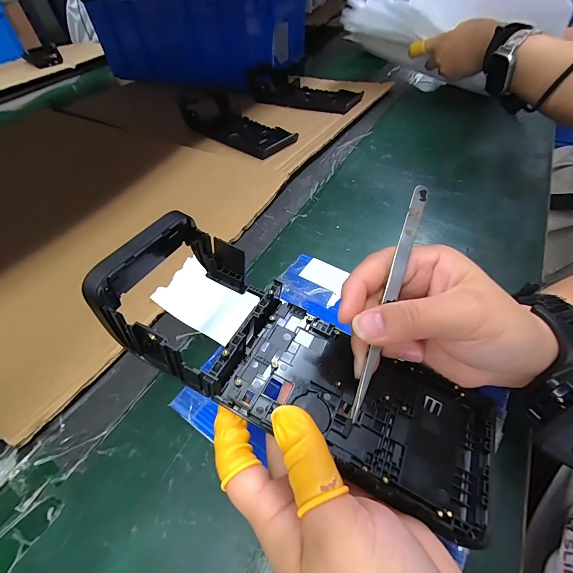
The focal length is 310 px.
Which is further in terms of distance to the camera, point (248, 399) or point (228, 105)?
point (228, 105)

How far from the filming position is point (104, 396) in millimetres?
252

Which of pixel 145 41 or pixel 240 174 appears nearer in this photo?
pixel 240 174

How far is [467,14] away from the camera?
447mm

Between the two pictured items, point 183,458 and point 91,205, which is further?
point 91,205

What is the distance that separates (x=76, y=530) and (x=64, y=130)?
618 mm

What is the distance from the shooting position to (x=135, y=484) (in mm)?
212

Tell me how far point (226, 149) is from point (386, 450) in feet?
1.567

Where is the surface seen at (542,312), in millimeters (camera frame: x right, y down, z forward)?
(146, 15, 179)

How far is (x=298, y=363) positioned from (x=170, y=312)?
0.162 meters

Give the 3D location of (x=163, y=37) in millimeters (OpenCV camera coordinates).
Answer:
(-247, -500, 631)

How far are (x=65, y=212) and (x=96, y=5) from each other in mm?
549

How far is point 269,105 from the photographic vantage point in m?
0.615

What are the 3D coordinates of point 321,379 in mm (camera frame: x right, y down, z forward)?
(20, 53, 178)

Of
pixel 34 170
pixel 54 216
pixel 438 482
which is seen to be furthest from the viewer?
pixel 34 170

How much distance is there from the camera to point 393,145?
489 mm

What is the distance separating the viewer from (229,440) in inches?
6.04

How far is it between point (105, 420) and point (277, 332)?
6.29 inches

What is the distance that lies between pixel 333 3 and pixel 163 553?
58.25 inches

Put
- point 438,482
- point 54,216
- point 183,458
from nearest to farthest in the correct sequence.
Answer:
point 438,482
point 183,458
point 54,216

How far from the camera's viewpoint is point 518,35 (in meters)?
0.379

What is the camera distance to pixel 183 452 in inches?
8.76

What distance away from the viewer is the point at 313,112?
57.2 cm
